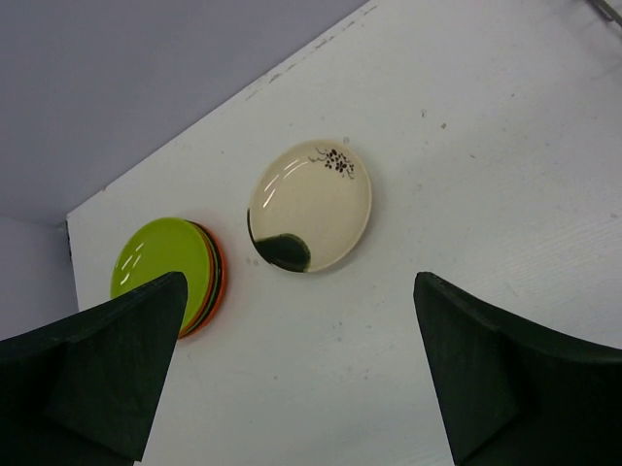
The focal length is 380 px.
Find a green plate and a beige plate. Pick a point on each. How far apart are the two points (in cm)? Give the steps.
Green plate: at (167, 245), depth: about 47.8 cm
Beige plate: at (309, 208), depth: about 43.8 cm
Offset in the image plane: about 18.5 cm
Depth offset = 47.8 - 43.8 = 4.0 cm
Straight-line distance = sqrt(offset in the image plane^2 + depth offset^2) = sqrt(18.5^2 + 4.0^2) = 18.9 cm
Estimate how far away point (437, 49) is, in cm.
41.7
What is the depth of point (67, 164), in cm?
53.6
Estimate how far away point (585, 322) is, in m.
0.310
